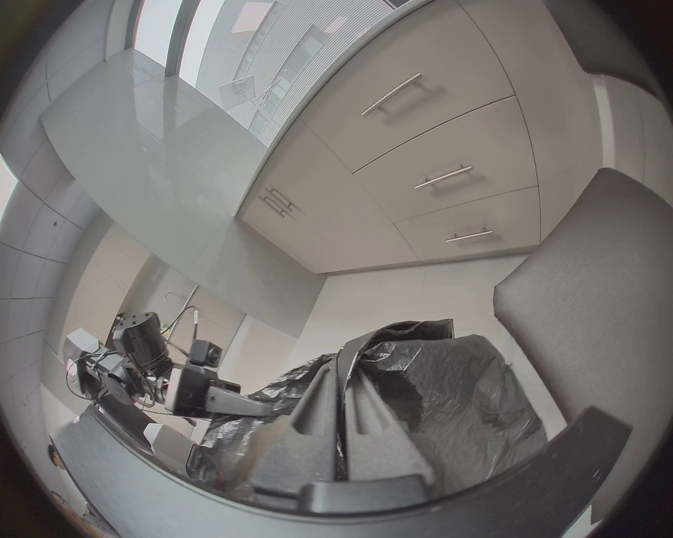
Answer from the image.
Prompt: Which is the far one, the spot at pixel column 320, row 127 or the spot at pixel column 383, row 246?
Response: the spot at pixel column 383, row 246

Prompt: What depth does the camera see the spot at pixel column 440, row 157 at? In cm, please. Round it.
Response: approximately 35cm

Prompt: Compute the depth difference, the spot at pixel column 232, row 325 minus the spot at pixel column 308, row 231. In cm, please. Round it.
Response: approximately 131cm

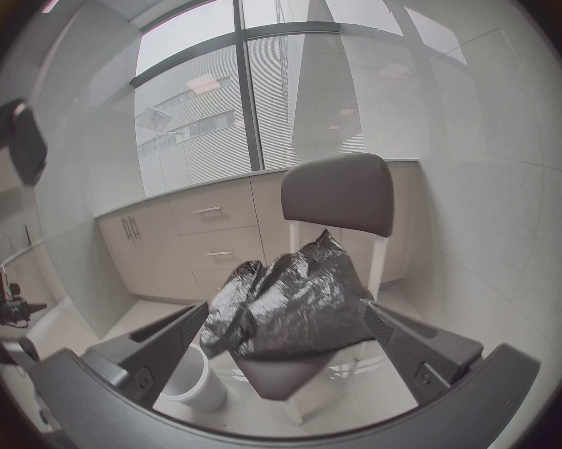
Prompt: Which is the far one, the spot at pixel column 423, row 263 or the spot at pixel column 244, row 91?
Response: the spot at pixel column 244, row 91

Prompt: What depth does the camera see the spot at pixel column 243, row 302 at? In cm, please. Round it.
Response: approximately 40cm

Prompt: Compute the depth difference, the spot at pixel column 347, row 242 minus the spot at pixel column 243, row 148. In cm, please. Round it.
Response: approximately -34cm

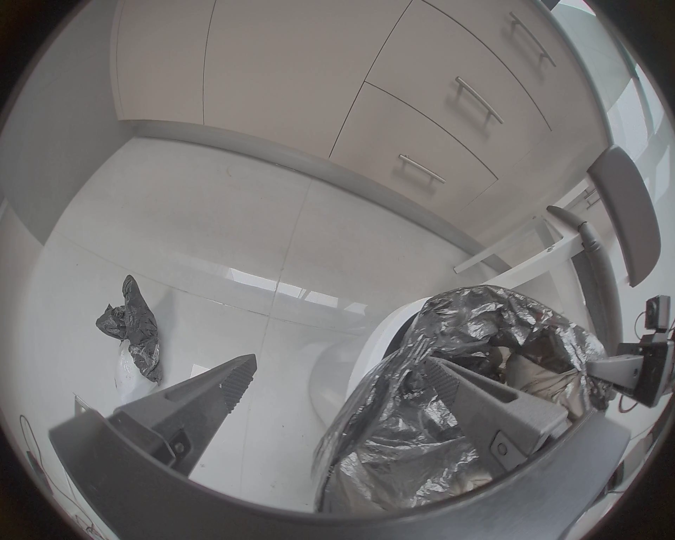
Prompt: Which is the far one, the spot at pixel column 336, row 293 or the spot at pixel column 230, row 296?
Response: the spot at pixel column 336, row 293

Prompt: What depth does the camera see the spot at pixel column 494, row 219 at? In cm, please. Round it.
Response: approximately 52cm

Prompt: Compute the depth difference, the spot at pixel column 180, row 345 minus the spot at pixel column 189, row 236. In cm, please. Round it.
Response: approximately -8cm

